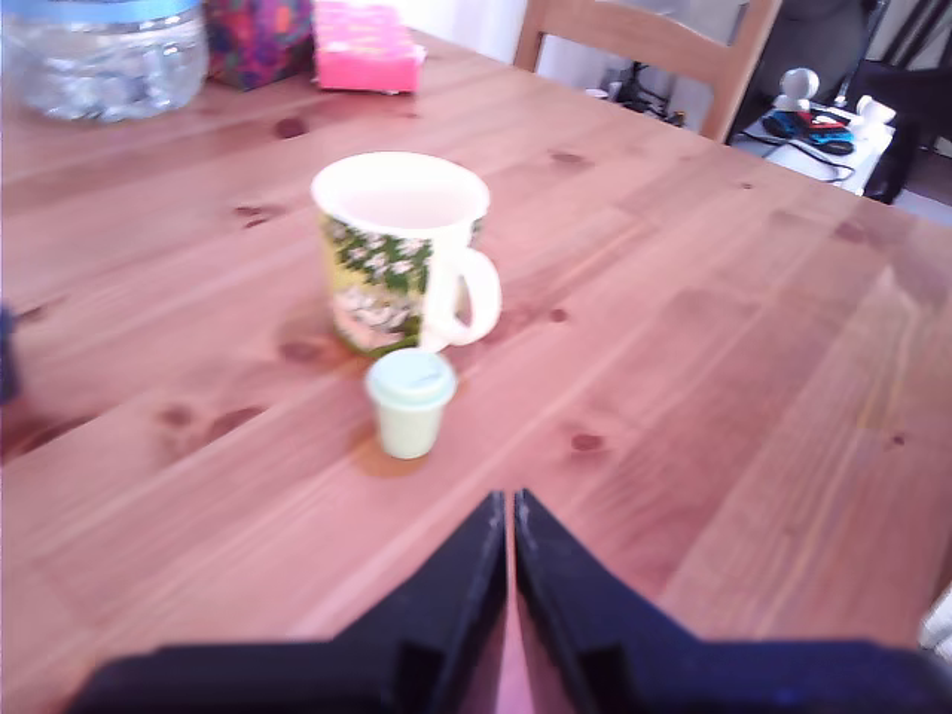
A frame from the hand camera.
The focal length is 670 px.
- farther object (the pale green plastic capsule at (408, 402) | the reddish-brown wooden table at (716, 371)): The reddish-brown wooden table.
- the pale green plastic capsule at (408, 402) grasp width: 3 cm.
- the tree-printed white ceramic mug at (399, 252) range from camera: 30 cm.
